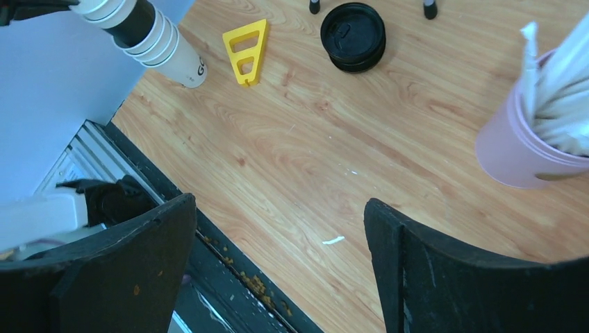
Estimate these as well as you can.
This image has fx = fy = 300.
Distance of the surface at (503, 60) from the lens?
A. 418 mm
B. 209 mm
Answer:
A
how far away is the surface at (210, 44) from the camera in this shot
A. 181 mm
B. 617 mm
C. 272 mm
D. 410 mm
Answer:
B
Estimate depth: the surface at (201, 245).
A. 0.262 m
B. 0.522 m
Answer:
B
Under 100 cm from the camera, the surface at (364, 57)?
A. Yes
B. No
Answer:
A
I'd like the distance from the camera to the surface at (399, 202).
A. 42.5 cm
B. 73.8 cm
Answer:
A
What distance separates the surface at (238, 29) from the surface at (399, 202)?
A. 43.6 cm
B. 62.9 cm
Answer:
A
